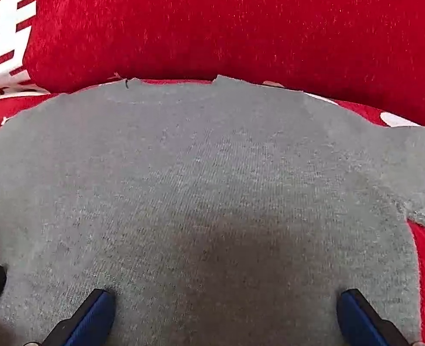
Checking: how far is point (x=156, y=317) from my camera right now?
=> The camera is 96 mm from point (x=156, y=317).
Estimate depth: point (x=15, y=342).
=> I'd estimate 80 mm.
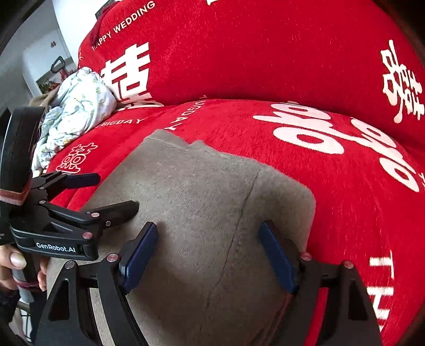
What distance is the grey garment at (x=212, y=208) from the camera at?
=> About 122 mm from the camera.
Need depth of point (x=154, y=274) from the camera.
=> 96 mm, roughly.
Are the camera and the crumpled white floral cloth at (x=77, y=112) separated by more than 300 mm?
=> Yep.
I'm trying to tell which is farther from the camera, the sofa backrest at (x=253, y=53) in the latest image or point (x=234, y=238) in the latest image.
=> That would be the sofa backrest at (x=253, y=53) in the latest image.
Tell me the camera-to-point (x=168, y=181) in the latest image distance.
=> It's 149 mm away.
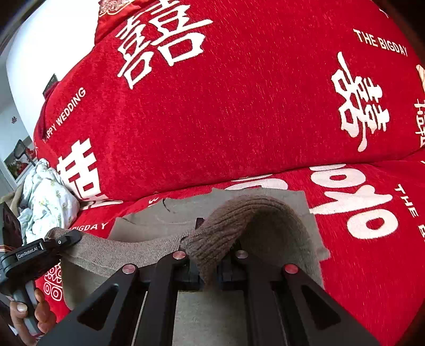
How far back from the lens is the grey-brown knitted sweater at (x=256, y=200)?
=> Roughly 96 mm.
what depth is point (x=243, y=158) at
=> The depth is 315 mm.
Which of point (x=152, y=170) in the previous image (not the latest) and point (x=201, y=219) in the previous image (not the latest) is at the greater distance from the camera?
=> Point (x=152, y=170) in the previous image (not the latest) is the farther one.
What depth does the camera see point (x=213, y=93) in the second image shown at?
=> It's roughly 396 mm from the lens.
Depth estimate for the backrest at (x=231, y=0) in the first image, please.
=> The backrest at (x=231, y=0) in the first image sits about 274 mm away.
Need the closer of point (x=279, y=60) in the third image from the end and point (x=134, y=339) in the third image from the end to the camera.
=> I'd say point (x=134, y=339) in the third image from the end.
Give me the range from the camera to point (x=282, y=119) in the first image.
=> About 235 mm.
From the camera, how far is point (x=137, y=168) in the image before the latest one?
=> It's 173 mm away.
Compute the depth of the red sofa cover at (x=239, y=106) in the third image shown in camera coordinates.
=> It's about 263 mm away.
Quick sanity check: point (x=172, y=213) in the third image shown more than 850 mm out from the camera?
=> Nope.
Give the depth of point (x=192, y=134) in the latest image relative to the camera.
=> 304 mm or so.
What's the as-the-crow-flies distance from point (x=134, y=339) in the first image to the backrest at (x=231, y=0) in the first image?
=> I'd say 337 mm.
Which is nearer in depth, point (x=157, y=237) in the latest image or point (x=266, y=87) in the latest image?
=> Point (x=266, y=87) in the latest image, by the look of it.
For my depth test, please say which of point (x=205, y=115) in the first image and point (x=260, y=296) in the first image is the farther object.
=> Point (x=205, y=115) in the first image is further away.
